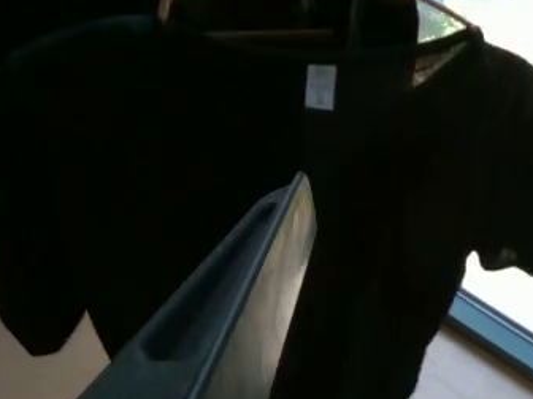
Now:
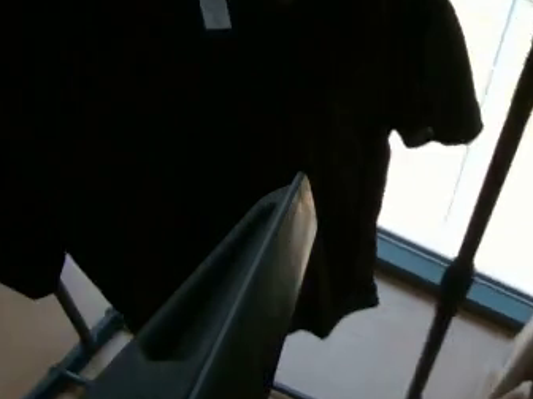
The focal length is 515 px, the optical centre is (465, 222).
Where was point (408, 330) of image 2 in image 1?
out of view
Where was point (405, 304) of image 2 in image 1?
[491, 384]
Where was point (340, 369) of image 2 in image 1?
out of view
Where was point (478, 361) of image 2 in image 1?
out of view
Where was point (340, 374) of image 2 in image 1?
out of view
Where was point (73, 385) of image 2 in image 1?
out of view
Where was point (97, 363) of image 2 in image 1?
hidden
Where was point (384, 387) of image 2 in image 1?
out of view
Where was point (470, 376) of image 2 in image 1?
out of view
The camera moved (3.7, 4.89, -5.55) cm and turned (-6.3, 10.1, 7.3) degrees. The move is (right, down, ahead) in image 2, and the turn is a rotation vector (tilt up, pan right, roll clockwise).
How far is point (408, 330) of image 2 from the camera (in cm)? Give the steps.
Same point in image 1: out of view, so can't triangulate
Depth by eye ~ 133.6 cm
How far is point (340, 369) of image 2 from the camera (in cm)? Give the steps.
Same point in image 1: out of view, so can't triangulate
Depth by eye ~ 123.4 cm
